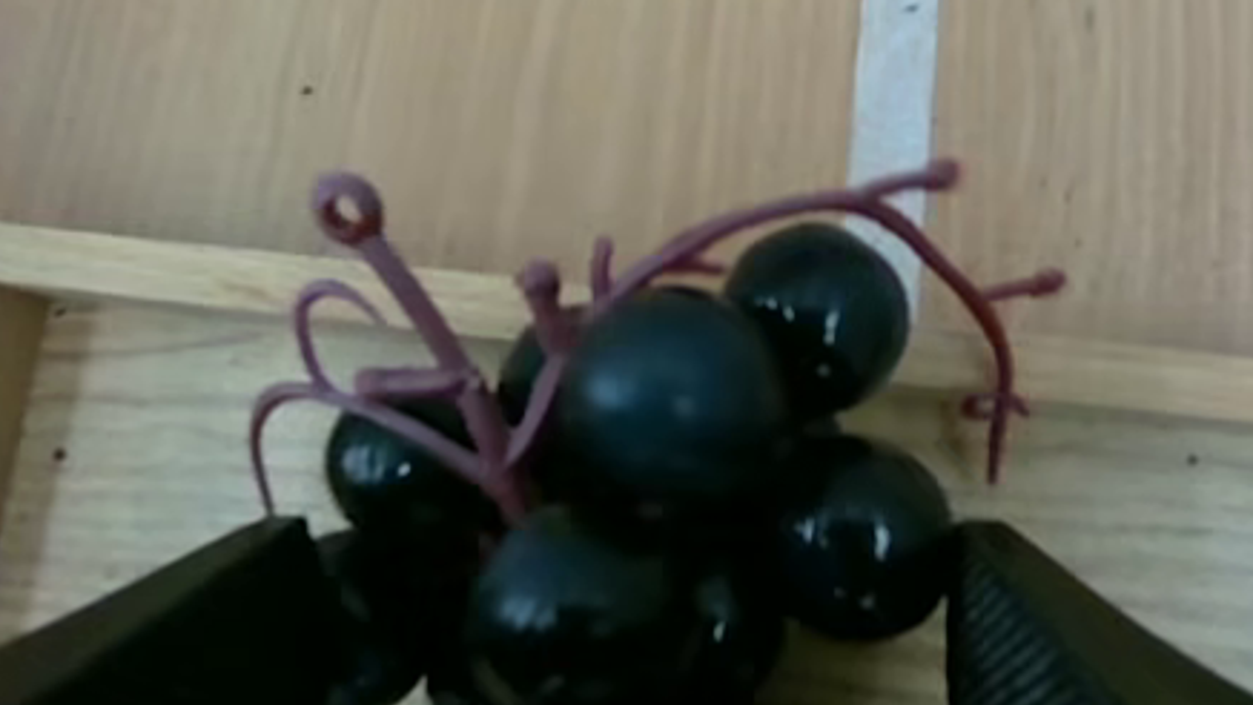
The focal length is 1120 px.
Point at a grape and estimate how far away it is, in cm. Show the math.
Location: (821, 296)
Endpoints: (779, 232), (873, 389)
Size in the image = √((873 − 779)² + (389 − 232)²) = 183 px
Actual size ≈ 1.8 cm
Distance from the camera = focal length × actual size ÷ size in the image = 1120 × 1.8 ÷ 183 = 11.0 cm
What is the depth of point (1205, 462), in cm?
14.8
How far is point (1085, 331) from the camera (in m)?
0.161
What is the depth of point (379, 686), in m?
0.116
